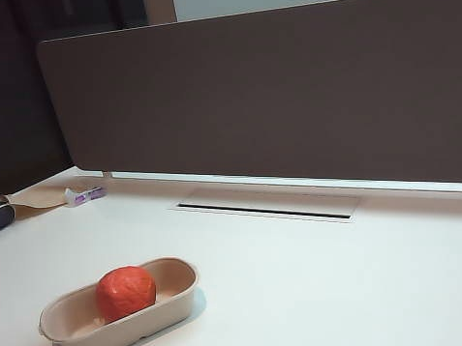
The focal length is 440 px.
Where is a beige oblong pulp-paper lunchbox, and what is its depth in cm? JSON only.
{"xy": [71, 320], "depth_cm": 56.9}
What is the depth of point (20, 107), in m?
1.49
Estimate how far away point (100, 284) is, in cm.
54.9
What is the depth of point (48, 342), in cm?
56.6
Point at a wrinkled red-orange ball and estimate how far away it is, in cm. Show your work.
Pixel: (126, 290)
Opposite edges: (115, 270), (133, 311)
Apparent size = √((133 - 115)² + (311 - 270)²) = 45 px
Actual size ≈ 5.8 cm
Depth = focal length × actual size / apparent size = 440 × 5.8 / 45 = 56.7 cm
